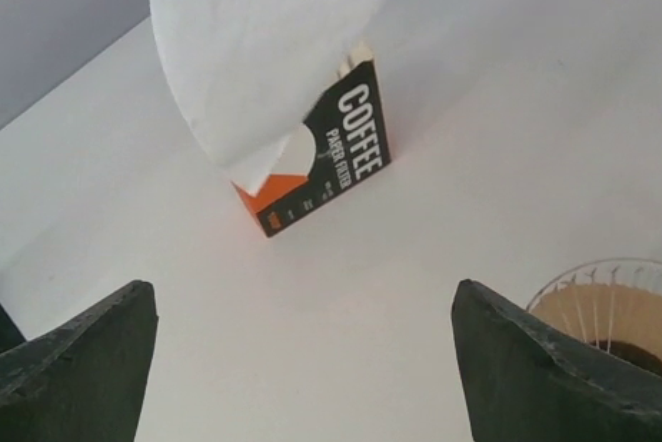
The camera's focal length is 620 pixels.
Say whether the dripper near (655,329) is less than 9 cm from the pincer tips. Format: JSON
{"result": false}

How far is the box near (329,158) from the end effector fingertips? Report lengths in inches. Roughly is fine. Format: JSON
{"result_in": 14}

